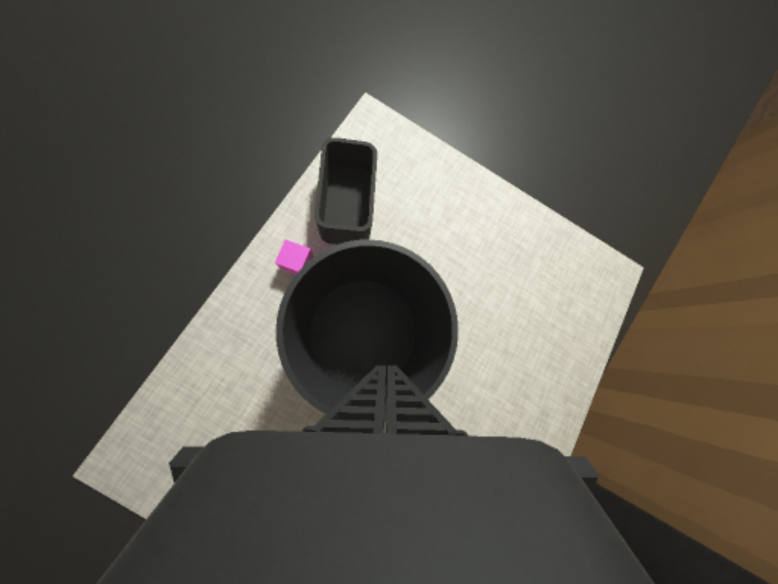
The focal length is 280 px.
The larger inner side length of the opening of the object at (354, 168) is 8.6 cm.
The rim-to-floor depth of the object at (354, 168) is 4.0 cm.
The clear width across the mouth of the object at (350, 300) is 10.8 cm.
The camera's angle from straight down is 12 deg.
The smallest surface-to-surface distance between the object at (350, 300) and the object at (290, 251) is 2.6 cm.
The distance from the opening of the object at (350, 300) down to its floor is 10.9 cm.
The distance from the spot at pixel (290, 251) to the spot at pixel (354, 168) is 12.4 cm.
